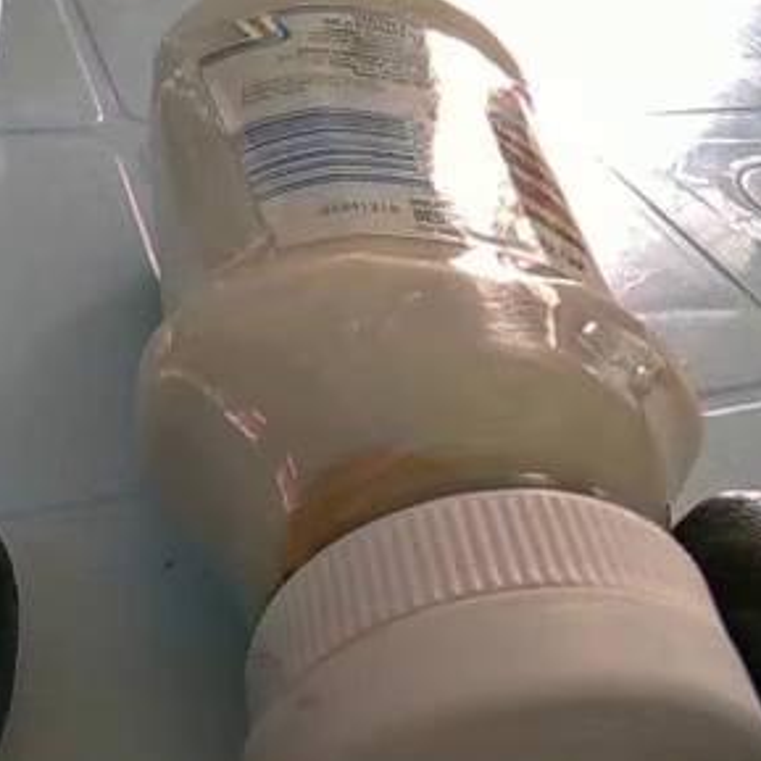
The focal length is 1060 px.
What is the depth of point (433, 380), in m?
0.09
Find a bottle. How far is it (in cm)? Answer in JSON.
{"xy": [412, 425], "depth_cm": 8.3}
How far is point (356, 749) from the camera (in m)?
0.07
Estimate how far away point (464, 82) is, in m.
0.13
